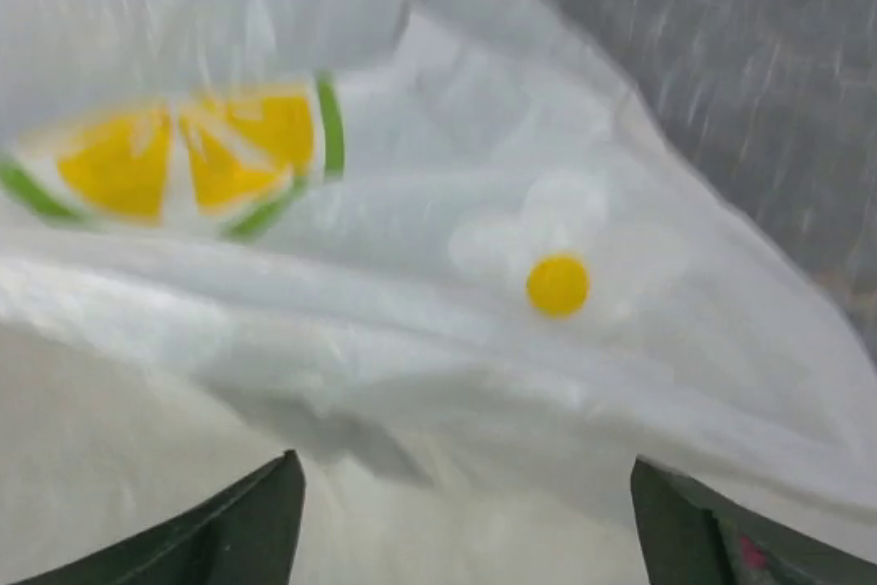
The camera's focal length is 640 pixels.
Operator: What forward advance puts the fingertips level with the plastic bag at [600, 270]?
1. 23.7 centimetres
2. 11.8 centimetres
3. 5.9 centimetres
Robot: 2
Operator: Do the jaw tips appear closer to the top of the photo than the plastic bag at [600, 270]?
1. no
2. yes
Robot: 1
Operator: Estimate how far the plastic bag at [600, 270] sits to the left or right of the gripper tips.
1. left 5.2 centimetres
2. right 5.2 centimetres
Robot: 2
